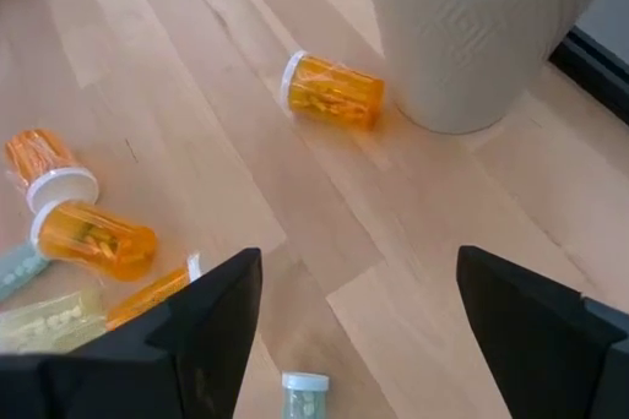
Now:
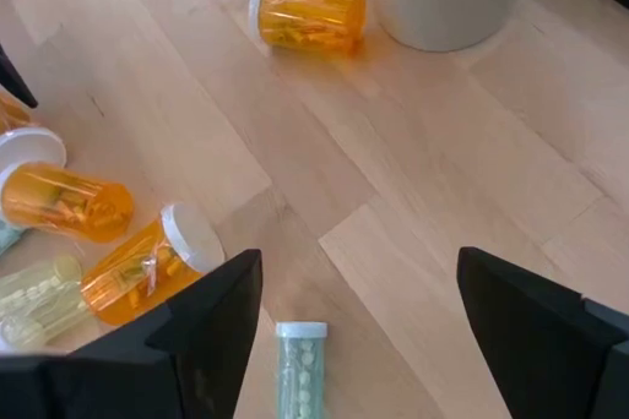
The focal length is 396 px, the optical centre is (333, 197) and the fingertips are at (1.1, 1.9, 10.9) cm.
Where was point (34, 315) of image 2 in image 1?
[58, 344]
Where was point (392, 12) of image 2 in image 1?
[408, 94]
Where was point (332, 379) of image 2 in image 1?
out of view
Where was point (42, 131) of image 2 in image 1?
[82, 171]
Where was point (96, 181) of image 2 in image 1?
[126, 224]
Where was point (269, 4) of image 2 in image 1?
[300, 80]
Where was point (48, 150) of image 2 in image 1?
[85, 189]
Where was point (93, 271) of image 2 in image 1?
[119, 309]
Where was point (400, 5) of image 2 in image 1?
[416, 93]
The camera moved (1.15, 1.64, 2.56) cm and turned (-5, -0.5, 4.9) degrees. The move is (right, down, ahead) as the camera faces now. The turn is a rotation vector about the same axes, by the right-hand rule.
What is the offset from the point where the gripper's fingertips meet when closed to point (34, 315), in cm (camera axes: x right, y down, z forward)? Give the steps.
Same point in image 1: (58, 344)
Lens distortion: small
Corrected for the turn = (58, 344) rotated by (5, 0.5, -4.9) degrees = (83, 327)
Parallax in x = 83 − 34 = 49 px
Pixels from centre = 83 − 333 = -250 px
Depth = (focal length × move right − pixels from centre × move ahead) ÷ parallax = (396 × 1.15 − (-250) × 2.56) ÷ 49 = (455.4 − (-640)) ÷ 49 = 1095.4 ÷ 49 = 22.4 cm
Right of the camera ≈ -17.1 cm
Down from the camera ≈ 6.8 cm
Offset = (right, down, depth) − fingertips = (-17.1, 6.8, 22.4) − (1.1, 1.9, 10.9) = (-18.2, 4.9, 11.5) cm
Would the fingertips close on that exact spot? no
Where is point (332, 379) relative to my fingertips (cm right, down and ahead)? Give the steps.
Same point in image 1: out of view, so can't triangulate
Depth by eye ≈ 21.0 cm
Right of the camera = (x − centre x) × depth ÷ focal length = (332 − 333) × 21.0 ÷ 396 = -0.1 cm
Down from the camera = (y − centre y) × depth ÷ focal length = (379 − 197) × 21.0 ÷ 396 = 9.7 cm
Offset = (right, down, depth) − fingertips = (-0.1, 9.7, 21.0) − (1.1, 1.9, 10.9) = (-1.2, 7.8, 10.1) cm
Would the fingertips close on that exact spot? no
